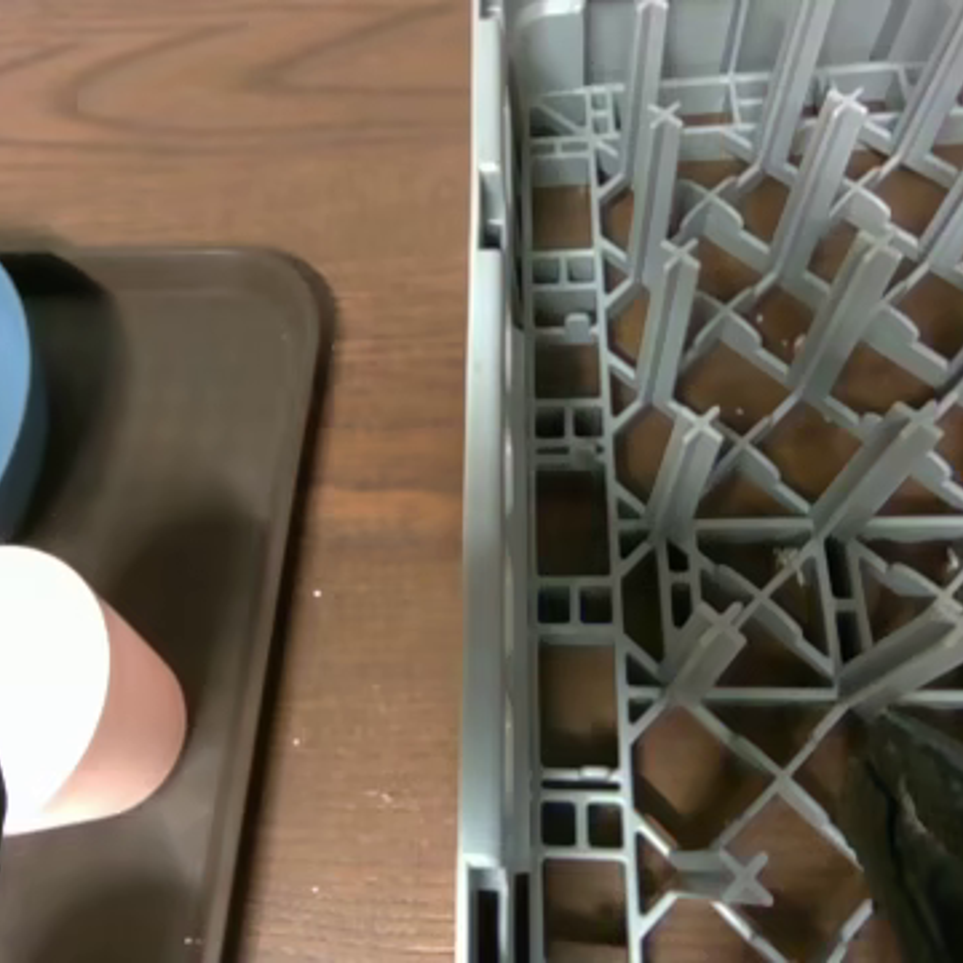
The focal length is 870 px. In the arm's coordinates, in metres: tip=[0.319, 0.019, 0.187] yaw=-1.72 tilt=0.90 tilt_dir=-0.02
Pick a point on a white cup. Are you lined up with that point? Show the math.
White cup: pixel (1, 651)
Going straight down, the gripper lands at: (483, 847)
Offset right in the picture ≈ -0.128 m
Offset up in the picture ≈ 0.049 m
Picture right, in the arm's axes = (cos(yaw), sin(yaw)) = (cos(-1.72), sin(-1.72)) = (-0.149, -0.989)
Picture up, in the arm's axes = (-sin(yaw), cos(yaw)) = (0.989, -0.149)
Move = offset right × picture right + offset up × picture up = -0.128 × (-0.149, -0.989) + 0.049 × (0.989, -0.149) = (0.068, 0.119) m
New position = tip + move = (0.319, 0.019) + (0.068, 0.119) = (0.387, 0.138) m
Length of the move = √(0.068² + 0.119²) = 0.137 m
Lined up (within 0.02 m)? 0.137 ≥ 0.02, so no
